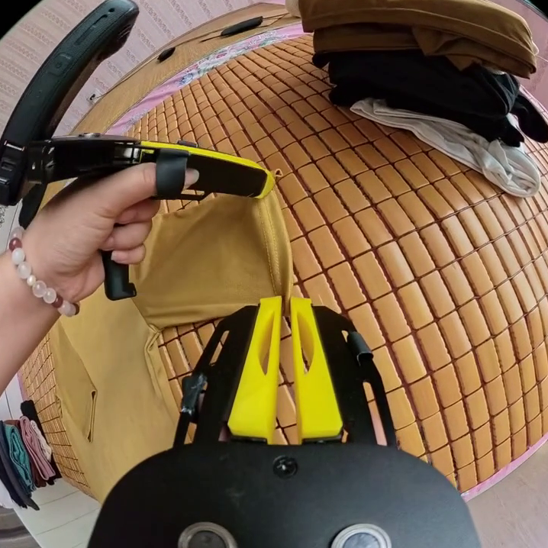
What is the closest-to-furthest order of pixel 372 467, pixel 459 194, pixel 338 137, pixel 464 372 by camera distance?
pixel 372 467 < pixel 464 372 < pixel 459 194 < pixel 338 137

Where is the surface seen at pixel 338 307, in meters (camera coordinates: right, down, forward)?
(0.053, 0.027, 0.169)

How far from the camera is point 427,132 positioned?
0.171 meters

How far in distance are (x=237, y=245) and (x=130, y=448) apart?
32.1cm

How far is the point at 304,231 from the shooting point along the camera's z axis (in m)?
0.193

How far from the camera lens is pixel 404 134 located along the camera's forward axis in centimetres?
18.6

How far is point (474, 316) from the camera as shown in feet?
0.424

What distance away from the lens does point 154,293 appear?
233 mm

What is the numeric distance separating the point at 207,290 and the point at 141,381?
149 millimetres

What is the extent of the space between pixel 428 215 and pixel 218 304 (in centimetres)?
21.4

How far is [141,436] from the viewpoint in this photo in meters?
0.196

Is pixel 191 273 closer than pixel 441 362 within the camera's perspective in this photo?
No

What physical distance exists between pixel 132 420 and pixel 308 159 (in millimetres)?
386

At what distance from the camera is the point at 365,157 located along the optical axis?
0.193 meters

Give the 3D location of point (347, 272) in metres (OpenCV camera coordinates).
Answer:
(0.061, -0.002, 0.173)

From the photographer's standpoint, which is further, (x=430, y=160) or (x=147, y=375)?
(x=147, y=375)

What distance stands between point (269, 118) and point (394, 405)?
0.347 metres

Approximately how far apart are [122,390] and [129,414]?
0.034m

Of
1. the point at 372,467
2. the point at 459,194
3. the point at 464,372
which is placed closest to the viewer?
the point at 372,467

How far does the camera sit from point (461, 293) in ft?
0.452

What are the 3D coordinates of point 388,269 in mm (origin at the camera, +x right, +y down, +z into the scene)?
(95, -5, 163)

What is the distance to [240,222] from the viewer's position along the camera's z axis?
8.37 inches

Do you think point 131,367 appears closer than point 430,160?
No
